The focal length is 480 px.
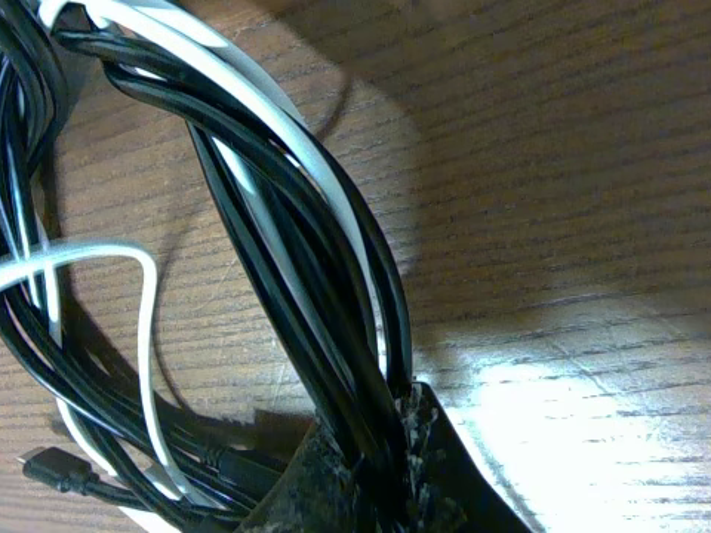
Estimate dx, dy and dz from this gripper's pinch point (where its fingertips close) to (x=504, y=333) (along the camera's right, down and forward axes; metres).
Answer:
(0.031, -0.019, 0.012)

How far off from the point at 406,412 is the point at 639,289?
2.13 inches

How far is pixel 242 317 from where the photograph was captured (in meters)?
0.129

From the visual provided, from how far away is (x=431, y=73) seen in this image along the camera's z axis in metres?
0.100

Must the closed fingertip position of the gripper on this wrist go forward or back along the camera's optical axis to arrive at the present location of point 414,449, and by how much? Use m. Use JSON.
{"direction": "back", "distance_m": 0.019}

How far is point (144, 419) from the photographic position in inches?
5.56

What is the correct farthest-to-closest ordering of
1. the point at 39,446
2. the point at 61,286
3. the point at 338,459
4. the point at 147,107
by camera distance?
the point at 39,446 > the point at 61,286 > the point at 147,107 > the point at 338,459

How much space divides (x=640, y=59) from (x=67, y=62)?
5.38 inches

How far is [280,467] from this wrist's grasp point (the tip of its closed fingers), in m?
0.050

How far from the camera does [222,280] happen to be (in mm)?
129

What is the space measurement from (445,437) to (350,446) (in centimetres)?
1.5

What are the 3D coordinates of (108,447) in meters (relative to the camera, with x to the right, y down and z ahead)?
(-0.073, 0.054, 0.144)

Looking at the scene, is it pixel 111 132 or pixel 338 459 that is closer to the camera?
pixel 338 459

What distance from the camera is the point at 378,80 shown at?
104 millimetres

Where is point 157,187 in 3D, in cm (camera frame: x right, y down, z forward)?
(-5.2, -2.1, 12.9)

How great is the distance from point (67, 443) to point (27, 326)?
0.049 m

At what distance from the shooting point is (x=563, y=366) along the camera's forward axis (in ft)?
0.343

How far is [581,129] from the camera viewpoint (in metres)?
0.093

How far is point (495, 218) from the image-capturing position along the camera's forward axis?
10.2 centimetres

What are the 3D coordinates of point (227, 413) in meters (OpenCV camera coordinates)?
(-0.037, 0.042, 0.139)

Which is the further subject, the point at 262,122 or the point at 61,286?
the point at 61,286

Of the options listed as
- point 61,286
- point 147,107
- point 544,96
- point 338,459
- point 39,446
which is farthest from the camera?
point 39,446

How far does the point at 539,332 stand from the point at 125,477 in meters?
0.124

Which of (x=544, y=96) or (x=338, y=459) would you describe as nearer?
(x=338, y=459)

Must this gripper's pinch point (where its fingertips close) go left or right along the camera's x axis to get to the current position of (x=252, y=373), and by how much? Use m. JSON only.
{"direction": "left", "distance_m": 0.031}

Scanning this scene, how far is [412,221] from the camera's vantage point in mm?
108

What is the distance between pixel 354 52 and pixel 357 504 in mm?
88
